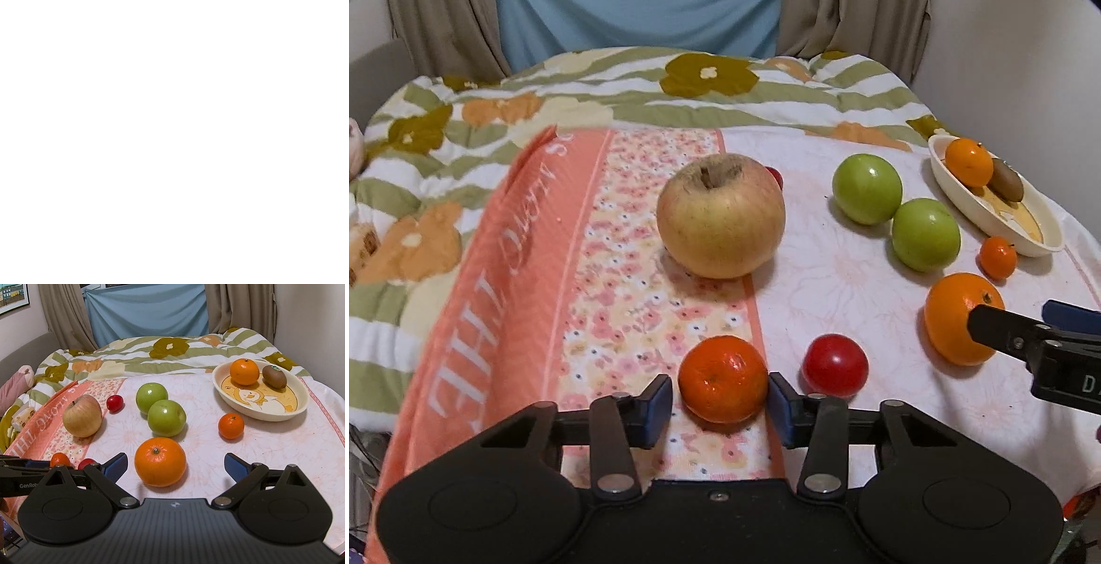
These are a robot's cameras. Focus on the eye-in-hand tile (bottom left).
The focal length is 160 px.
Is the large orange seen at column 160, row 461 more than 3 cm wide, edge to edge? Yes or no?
yes
